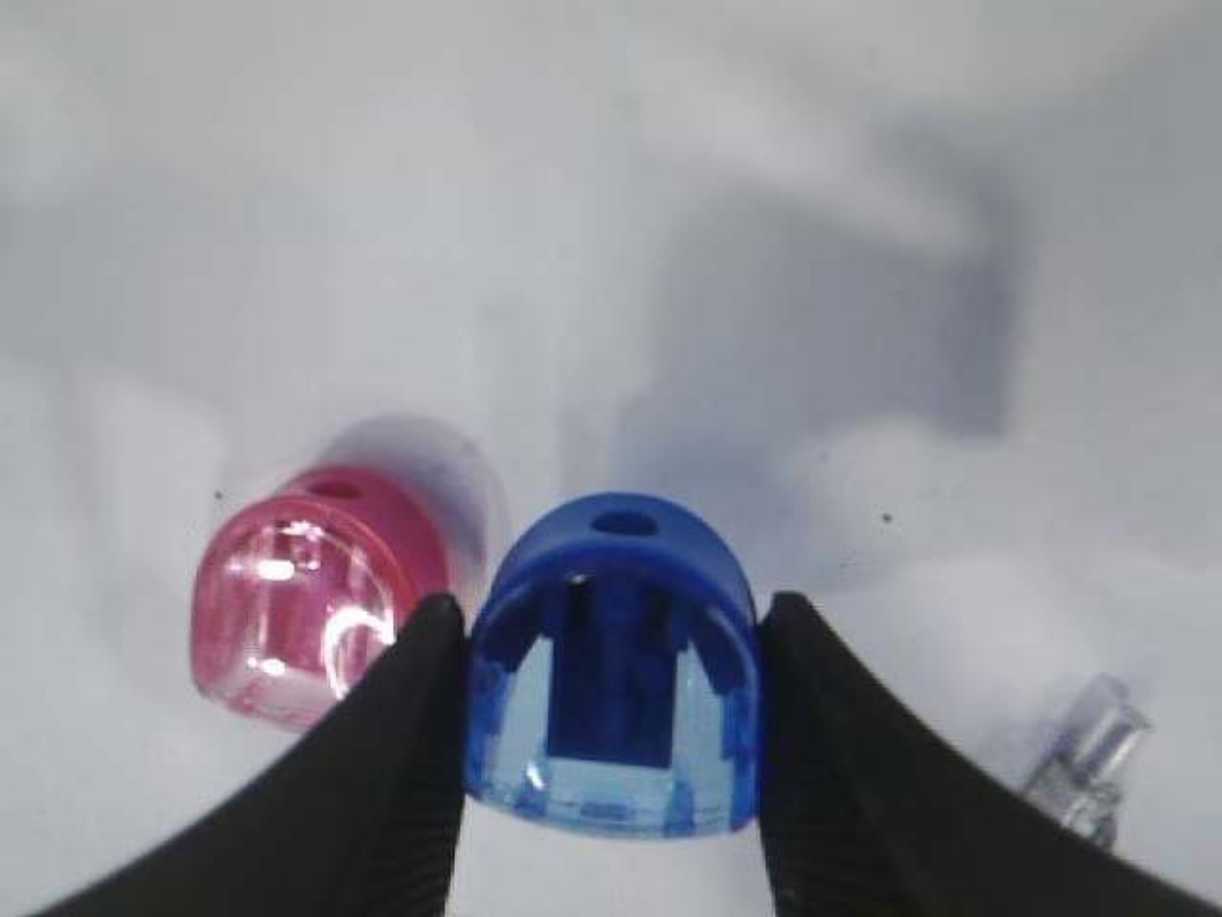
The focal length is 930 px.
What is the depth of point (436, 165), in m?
0.14
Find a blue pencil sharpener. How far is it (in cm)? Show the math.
Pixel: (615, 669)
Endpoints: (472, 658), (760, 670)
Span in the image = √((760 - 472)² + (670 - 658)²) = 288 px
Real span ≈ 3.2 cm
Depth = focal length · real span / span in the image = 930 · 3.2 / 288 = 10.3 cm
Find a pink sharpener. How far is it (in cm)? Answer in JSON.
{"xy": [316, 612], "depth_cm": 14.2}
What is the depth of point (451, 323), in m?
0.15
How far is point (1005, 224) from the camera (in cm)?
13.2
